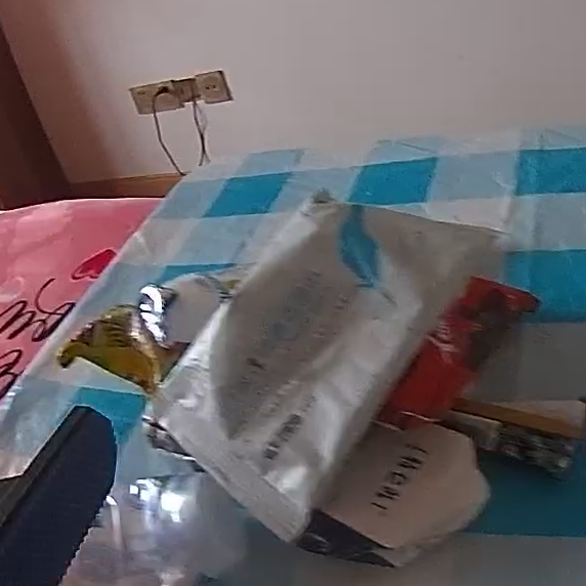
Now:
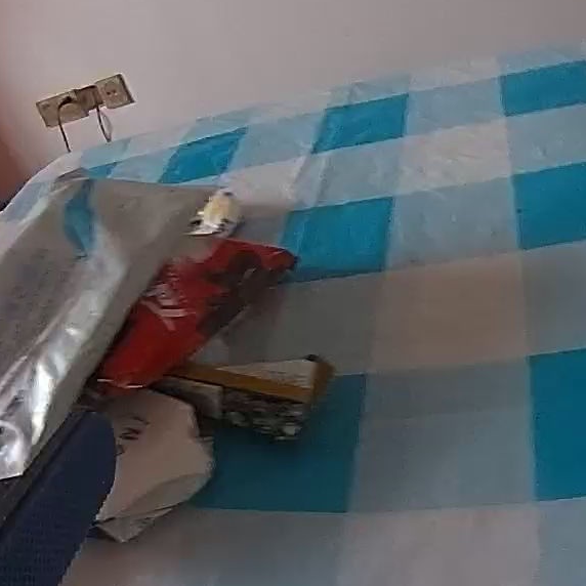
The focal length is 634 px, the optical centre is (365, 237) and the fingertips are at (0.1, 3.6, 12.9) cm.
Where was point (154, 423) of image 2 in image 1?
[434, 453]
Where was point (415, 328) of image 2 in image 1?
out of view
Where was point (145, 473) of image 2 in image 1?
[431, 502]
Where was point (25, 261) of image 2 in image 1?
[295, 283]
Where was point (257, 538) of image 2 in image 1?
[534, 561]
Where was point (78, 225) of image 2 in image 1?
[356, 253]
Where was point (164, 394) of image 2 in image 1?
[445, 427]
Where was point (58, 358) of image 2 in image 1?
[346, 386]
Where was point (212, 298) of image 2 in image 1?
[471, 334]
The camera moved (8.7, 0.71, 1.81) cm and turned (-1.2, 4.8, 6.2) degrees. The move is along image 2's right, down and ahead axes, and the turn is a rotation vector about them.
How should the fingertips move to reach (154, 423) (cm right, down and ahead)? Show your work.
Same point in image 1: (434, 453)
Lens distortion: too large to triangulate
Depth ≈ 20.1 cm
Right of the camera ≈ -7.2 cm
Down from the camera ≈ 6.3 cm
From the fingertips = (right, down, depth) − fingertips = (-7.2, 6.3, 20.1) − (0.1, 3.6, 12.9) = (-7.3, 2.7, 7.2) cm
Would the fingertips close on that exact spot? no
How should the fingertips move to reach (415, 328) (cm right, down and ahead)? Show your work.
Same point in image 1: out of view, so can't triangulate
Depth ≈ 23.5 cm
Right of the camera = (x − centre x) × depth / focal length = (415 − 365) × 23.5 / 634 = 1.9 cm
Down from the camera = (y − centre y) × depth / focal length = (328 − 237) × 23.5 / 634 = 3.4 cm
From the fingertips = (right, down, depth) − fingertips = (1.9, 3.4, 23.5) − (0.1, 3.6, 12.9) = (1.8, -0.2, 10.6) cm
Would the fingertips close on that exact spot? no
